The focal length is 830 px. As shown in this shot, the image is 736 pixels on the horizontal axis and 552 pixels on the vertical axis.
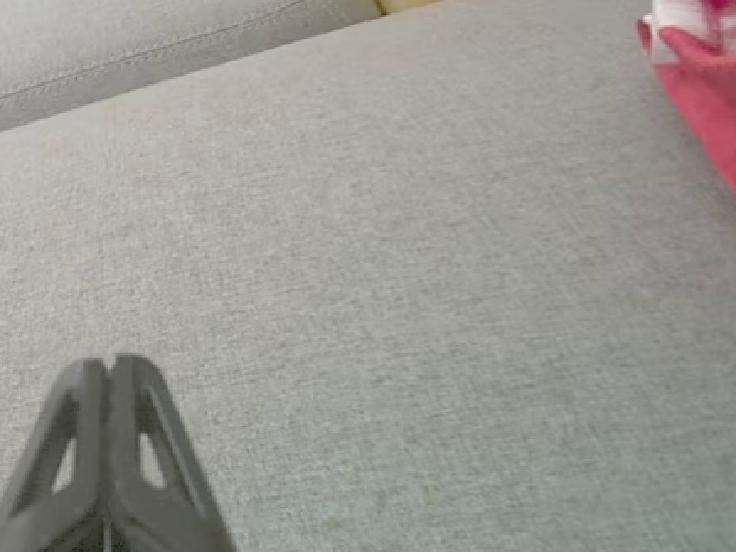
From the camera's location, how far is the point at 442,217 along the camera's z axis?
27.5cm

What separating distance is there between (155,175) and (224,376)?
12.7 cm

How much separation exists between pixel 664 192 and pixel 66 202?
20.3cm

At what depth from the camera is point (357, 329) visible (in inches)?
9.38

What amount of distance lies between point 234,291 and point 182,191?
7.2 cm

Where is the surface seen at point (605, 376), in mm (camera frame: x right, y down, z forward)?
(53, 24, 220)

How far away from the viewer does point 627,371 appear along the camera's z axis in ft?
0.72

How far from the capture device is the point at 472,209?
0.906 feet

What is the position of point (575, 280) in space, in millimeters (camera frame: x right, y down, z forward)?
(52, 2, 246)

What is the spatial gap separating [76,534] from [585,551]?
0.14m

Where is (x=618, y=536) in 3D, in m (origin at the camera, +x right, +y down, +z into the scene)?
(0.049, 0.053, 0.188)

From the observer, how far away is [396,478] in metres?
0.20

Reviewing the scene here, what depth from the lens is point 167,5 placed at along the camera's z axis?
0.62 metres

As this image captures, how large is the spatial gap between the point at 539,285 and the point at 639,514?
0.238 ft

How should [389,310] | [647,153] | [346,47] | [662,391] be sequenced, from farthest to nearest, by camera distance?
[346,47] → [647,153] → [389,310] → [662,391]

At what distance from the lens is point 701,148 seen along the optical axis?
29.0 centimetres

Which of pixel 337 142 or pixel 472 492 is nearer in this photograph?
pixel 472 492

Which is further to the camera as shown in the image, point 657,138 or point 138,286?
point 657,138

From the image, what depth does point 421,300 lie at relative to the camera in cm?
24.6

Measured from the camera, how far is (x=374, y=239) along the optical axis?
27.0 cm

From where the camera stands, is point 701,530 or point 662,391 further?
point 662,391

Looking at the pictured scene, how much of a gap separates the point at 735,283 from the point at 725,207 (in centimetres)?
3.2

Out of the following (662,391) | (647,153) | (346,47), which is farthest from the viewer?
(346,47)
